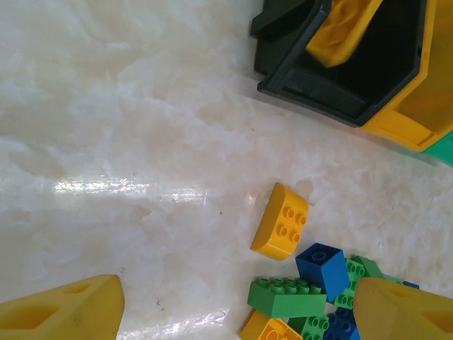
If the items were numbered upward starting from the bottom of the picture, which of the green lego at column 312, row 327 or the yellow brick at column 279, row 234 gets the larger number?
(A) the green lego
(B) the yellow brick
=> (B) the yellow brick
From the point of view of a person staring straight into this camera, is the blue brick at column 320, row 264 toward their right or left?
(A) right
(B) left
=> (B) left
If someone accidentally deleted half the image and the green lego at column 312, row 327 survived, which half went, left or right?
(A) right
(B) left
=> (B) left
